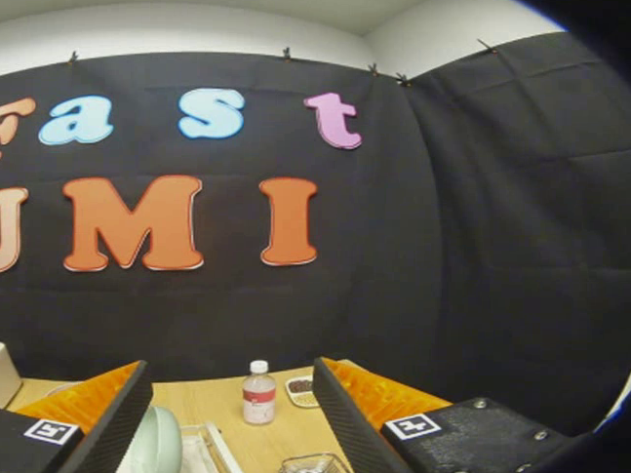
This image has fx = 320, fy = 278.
Q: Can you tell if the worktop at <272, 458> is more than 300 millimetres away from the camera? Answer yes or no.
A: yes
Q: Is point <23, 366> in excess of 400 millimetres from the lens? Answer yes or no.
A: yes
Q: Camera distance of point <273, 398>? Answer in mm. Write numbers in words.
A: four hundred eighty-five millimetres
Q: Looking at this photo, what's the depth of point <24, 370>? Answer in mm. Write numbers in words.
A: five hundred twenty-seven millimetres
Q: Quick one: point <46, 302> nearer the lens than point <285, 135>? Answer yes or no.
A: yes
Q: For this image, determine the depth of point <237, 298>. Answer in mm. Write numbers in words.
A: seven hundred eighty millimetres
